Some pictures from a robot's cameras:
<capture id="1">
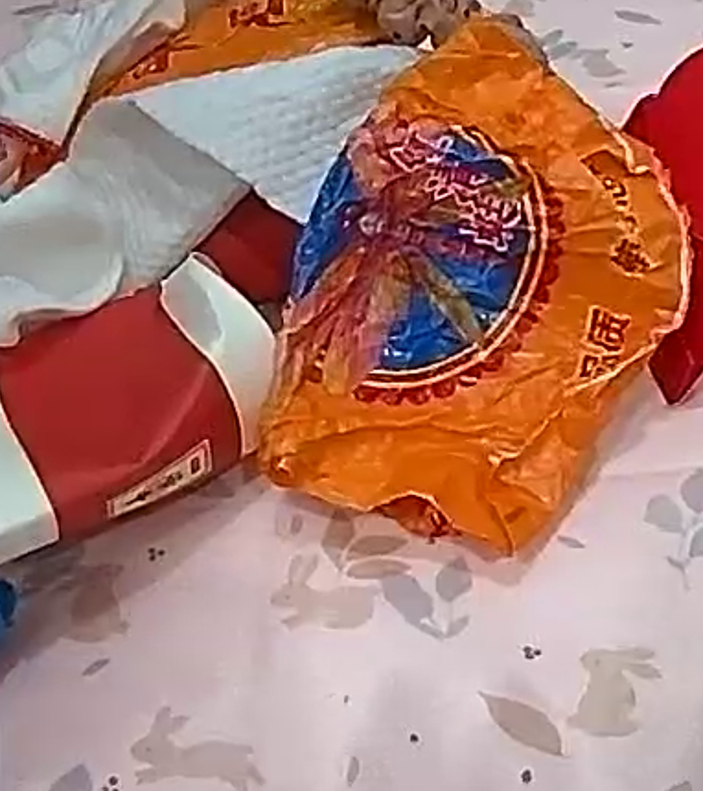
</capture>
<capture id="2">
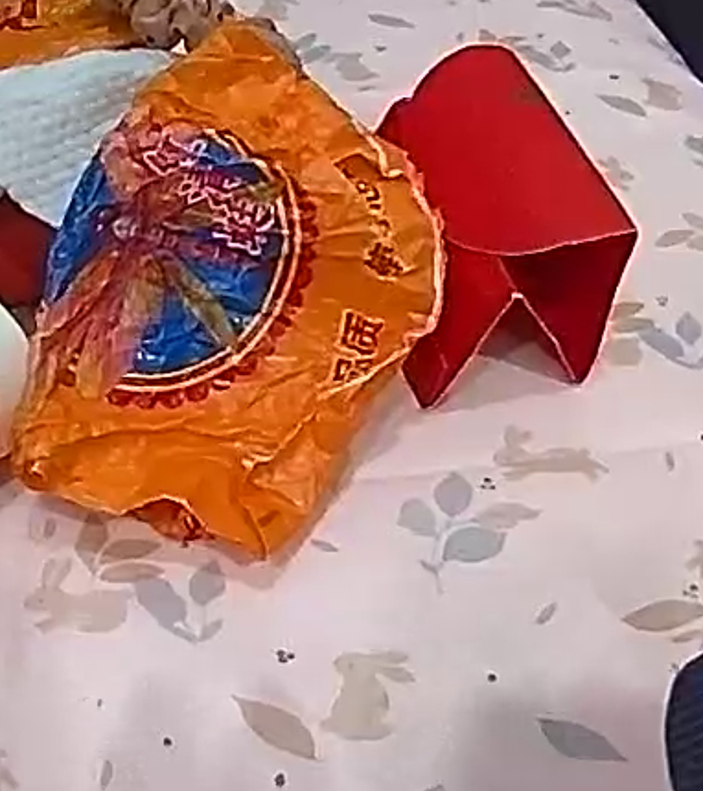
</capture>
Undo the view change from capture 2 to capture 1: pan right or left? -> Right
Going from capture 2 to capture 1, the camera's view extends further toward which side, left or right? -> Left
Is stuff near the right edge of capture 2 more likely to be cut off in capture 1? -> Yes
